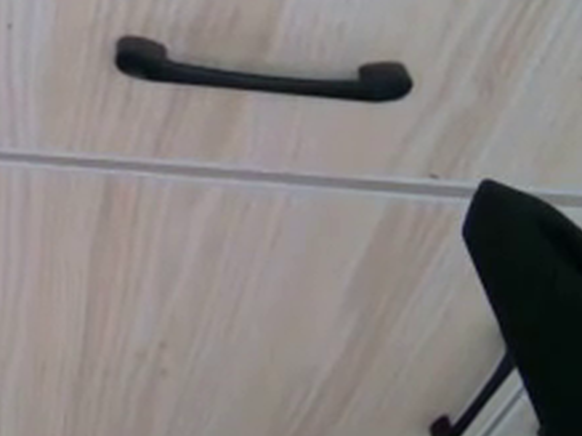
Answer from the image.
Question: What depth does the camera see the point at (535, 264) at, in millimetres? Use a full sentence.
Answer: Looking through the camera, the point at (535, 264) is about 121 millimetres away.

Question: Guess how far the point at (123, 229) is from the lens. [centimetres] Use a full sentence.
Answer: The camera is separated from the point at (123, 229) by 44.7 centimetres.

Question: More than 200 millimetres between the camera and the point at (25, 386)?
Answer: yes

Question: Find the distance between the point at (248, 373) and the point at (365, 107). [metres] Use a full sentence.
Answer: The distance separating the point at (248, 373) and the point at (365, 107) is roughly 0.204 metres.

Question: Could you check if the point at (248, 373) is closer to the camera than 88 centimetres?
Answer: yes

